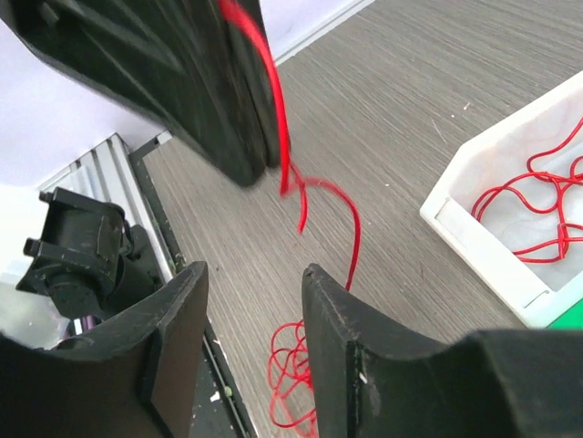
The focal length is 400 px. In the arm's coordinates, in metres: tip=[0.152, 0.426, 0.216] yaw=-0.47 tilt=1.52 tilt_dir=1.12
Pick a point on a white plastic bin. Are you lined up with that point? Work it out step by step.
White plastic bin: pixel (539, 287)
Spot straight below the gripper: (352, 395)
Offset right in the image ≈ 0.135 m
Offset up in the image ≈ 0.042 m
Image right, in the arm's axes = (cos(yaw), sin(yaw)) = (cos(-0.47), sin(-0.47)) = (0.892, -0.453)
Image up, in the arm's axes = (-sin(yaw), cos(yaw)) = (0.453, 0.892)
Move = offset right × image right + offset up × image up = 0.135 × (0.892, -0.453) + 0.042 × (0.453, 0.892) = (0.139, -0.024) m
New position = tip + move = (0.152, 0.426) + (0.139, -0.024) = (0.291, 0.402) m
Length of the move = √(0.139² + (-0.024)²) = 0.141 m
Lined up (within 0.02 m)? 0.141 ≥ 0.02, so no
